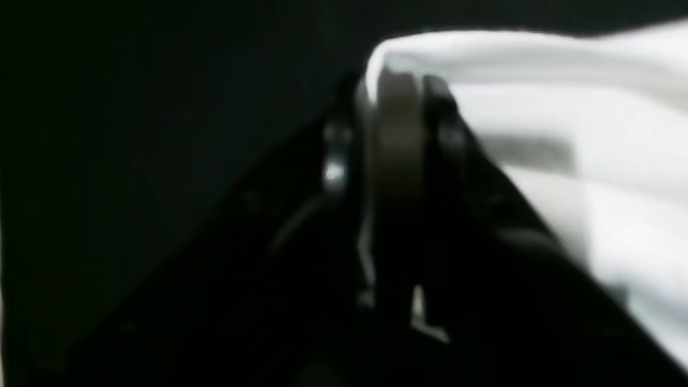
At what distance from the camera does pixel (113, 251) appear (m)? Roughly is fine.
About 0.28m

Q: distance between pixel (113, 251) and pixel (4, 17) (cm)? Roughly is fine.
About 20cm

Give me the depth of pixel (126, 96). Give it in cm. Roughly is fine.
About 30cm

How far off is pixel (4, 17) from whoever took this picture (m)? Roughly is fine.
About 0.38m

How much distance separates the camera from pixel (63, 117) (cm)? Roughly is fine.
About 32cm

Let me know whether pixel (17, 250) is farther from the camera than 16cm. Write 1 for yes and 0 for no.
1

